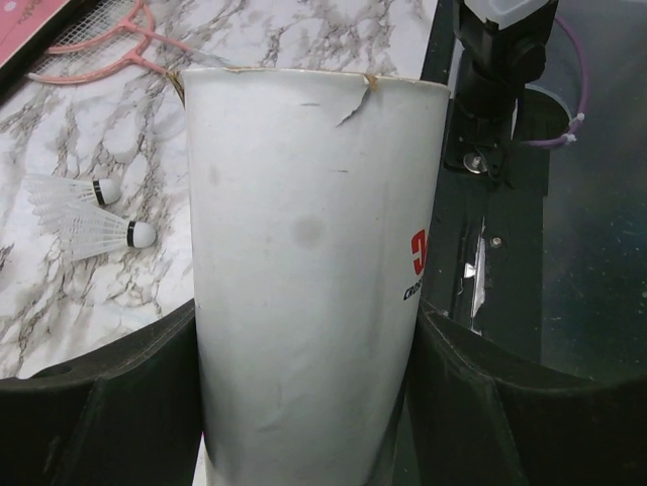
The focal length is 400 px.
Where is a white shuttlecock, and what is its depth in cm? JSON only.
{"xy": [51, 192], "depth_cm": 40.4}
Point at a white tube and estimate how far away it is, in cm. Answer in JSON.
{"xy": [313, 164], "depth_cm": 7.3}
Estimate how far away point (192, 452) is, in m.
0.111
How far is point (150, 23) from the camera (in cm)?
56.5
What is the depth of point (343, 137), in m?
0.072
